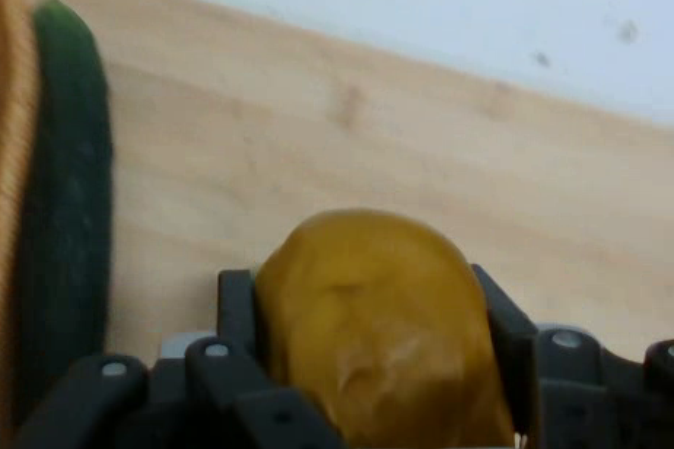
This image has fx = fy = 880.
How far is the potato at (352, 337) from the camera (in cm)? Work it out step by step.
Physical size ≈ 4.1 cm
Edge pixels: (265, 349), (488, 319)
Apparent size = √((488 - 265)² + (349 - 319)²) = 225 px
Depth = focal length · physical size / apparent size = 880 · 4.1 / 225 = 16.0 cm
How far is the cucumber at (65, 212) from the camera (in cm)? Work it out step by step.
Physical size ≈ 3.5 cm
Edge pixels: (20, 210), (110, 215)
Apparent size = √((110 - 20)² + (215 - 210)²) = 90 px
Depth = focal length · physical size / apparent size = 880 · 3.5 / 90 = 34.2 cm
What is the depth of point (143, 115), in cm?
38.5
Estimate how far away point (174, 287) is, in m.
0.363
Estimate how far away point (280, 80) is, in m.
0.393
